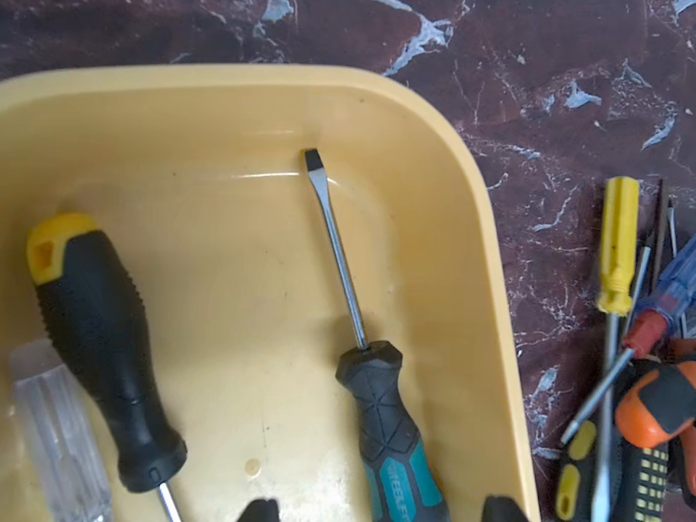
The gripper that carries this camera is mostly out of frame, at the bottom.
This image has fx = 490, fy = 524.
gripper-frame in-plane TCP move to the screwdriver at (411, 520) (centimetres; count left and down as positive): -1.2, 7.9
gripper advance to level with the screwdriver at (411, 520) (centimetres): 5.5
